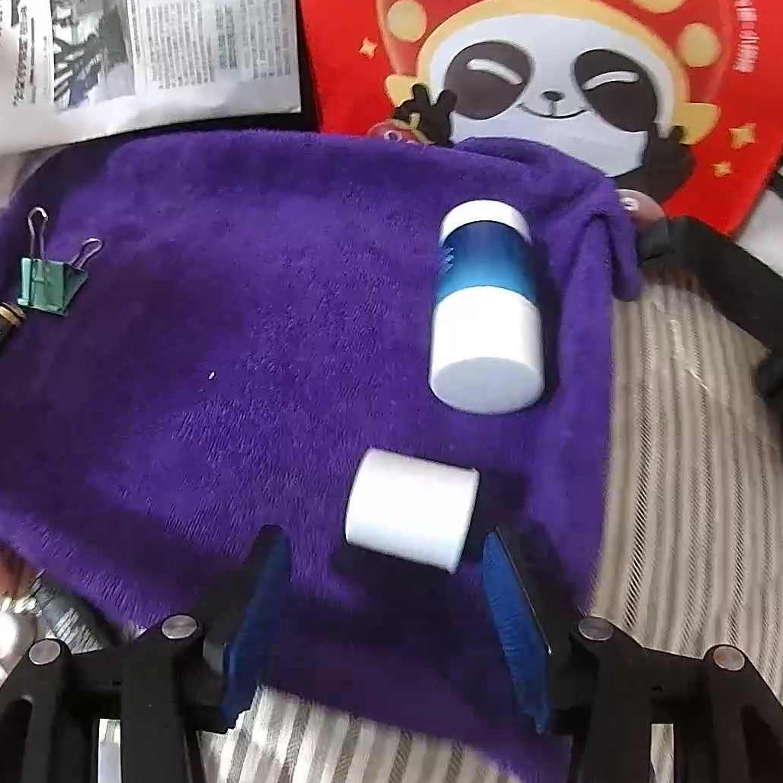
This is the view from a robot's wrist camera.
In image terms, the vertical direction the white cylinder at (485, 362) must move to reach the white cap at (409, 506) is down.
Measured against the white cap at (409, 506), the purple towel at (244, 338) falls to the left in the image.
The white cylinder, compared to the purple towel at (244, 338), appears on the right side in the image.
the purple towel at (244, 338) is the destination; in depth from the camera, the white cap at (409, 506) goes farther
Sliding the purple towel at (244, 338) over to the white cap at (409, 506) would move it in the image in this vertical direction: down.
